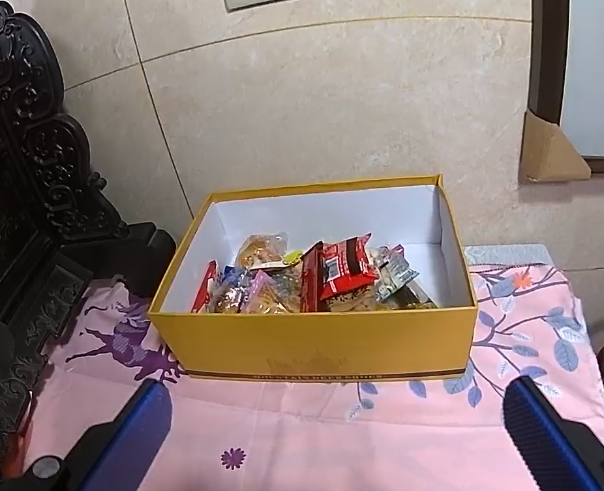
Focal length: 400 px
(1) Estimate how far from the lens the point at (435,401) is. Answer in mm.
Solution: About 382 mm from the camera.
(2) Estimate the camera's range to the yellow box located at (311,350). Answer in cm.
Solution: About 38.3 cm from the camera.
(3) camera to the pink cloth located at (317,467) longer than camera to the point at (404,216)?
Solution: no
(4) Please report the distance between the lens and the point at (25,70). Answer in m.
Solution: I'd estimate 0.370 m.
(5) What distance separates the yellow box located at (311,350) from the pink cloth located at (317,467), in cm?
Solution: Close to 11.9 cm.
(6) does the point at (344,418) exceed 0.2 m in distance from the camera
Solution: yes
